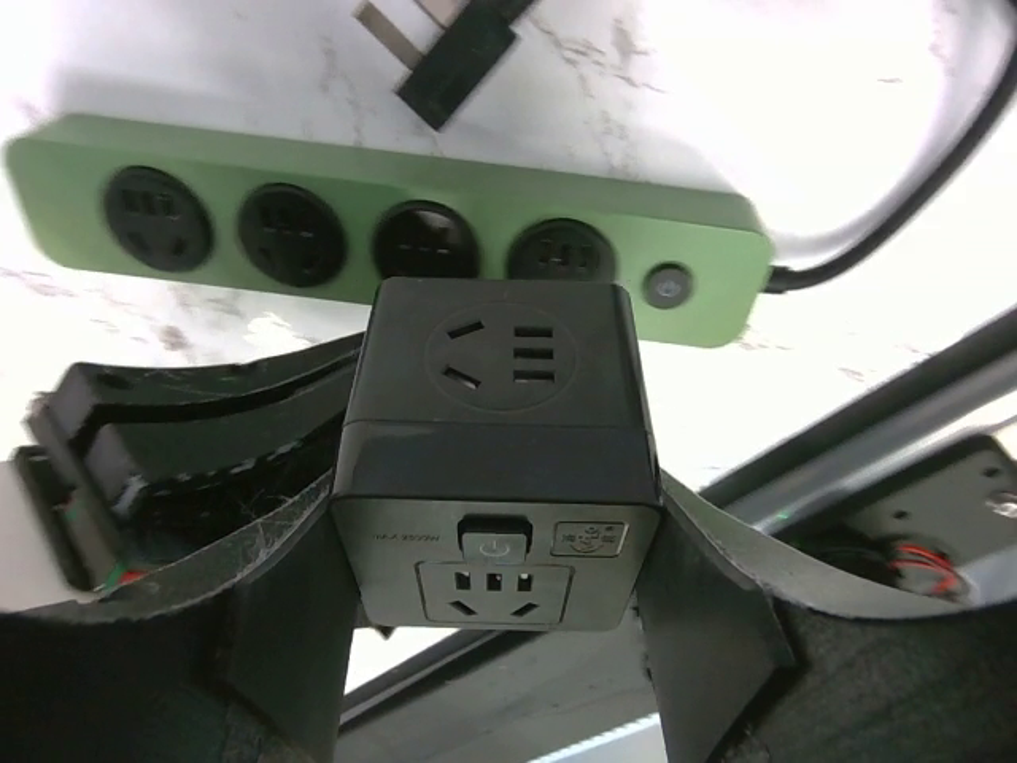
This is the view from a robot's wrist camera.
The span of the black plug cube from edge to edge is 5.7 cm.
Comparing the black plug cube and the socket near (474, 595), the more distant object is the socket.
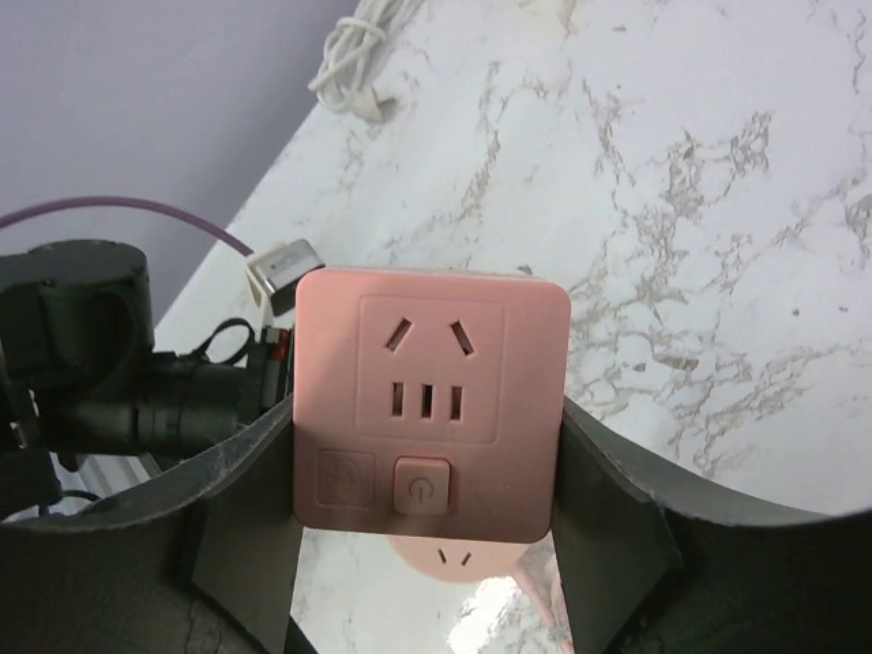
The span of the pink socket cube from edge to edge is 5.8 cm.
